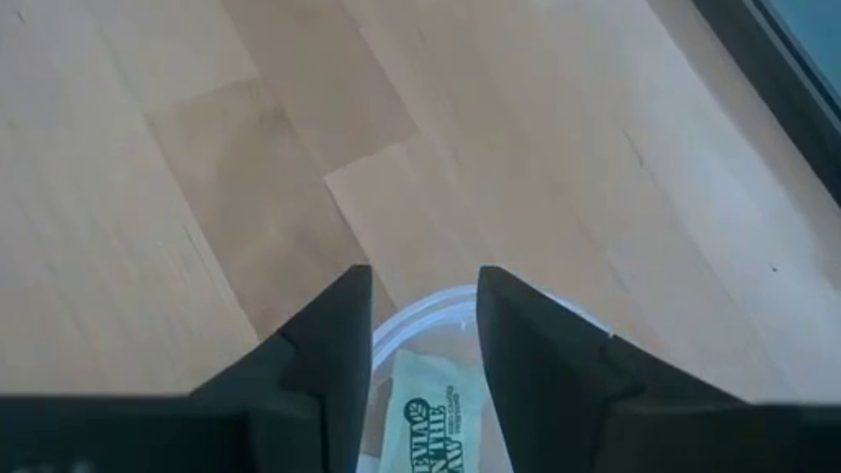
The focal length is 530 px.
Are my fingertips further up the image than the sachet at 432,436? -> Yes.
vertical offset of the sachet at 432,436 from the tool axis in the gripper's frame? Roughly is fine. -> Down: 3 in.
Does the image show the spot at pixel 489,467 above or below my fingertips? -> Below.
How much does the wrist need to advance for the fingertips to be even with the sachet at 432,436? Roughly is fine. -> 2 in.
